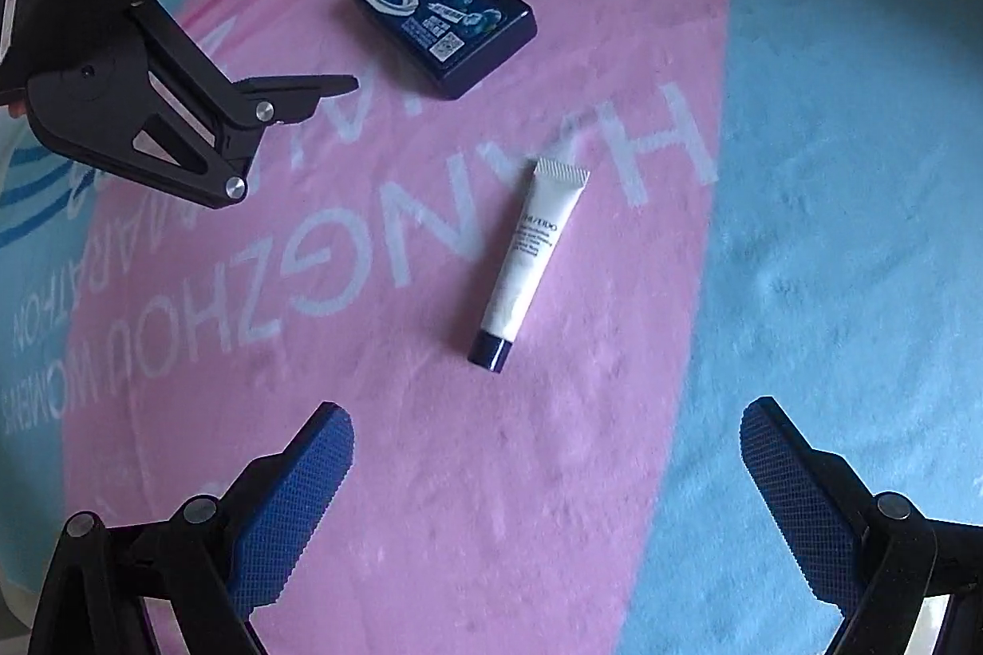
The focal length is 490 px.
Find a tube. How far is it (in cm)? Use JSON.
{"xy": [527, 258], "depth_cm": 16.9}
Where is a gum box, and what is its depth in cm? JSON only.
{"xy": [444, 16], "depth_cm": 18.1}
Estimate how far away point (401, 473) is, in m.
0.168
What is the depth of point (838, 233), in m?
0.159
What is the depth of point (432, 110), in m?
0.196
